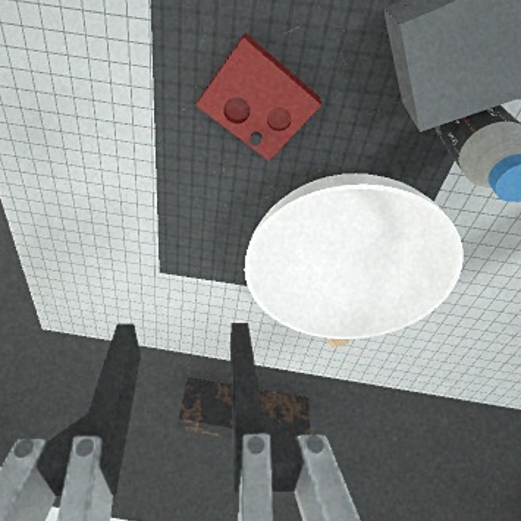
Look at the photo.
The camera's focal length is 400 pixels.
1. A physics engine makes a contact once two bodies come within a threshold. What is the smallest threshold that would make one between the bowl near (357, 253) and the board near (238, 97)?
0.039 m
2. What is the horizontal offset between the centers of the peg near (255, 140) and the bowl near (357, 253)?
0.138 m
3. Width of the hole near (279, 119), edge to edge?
0.022 m
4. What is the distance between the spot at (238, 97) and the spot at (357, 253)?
0.220 m
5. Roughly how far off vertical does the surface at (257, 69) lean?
90°
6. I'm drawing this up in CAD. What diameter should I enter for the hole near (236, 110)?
0.024 m
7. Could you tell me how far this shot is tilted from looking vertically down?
42°
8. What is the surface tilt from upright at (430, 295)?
12°
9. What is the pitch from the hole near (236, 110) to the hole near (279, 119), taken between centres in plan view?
0.039 m
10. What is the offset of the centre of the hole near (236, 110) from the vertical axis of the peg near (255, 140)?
0.030 m
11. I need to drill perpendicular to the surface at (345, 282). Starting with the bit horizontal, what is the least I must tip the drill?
41°
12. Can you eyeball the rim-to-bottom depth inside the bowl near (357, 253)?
0.079 m
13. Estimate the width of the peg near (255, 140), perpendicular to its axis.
0.011 m
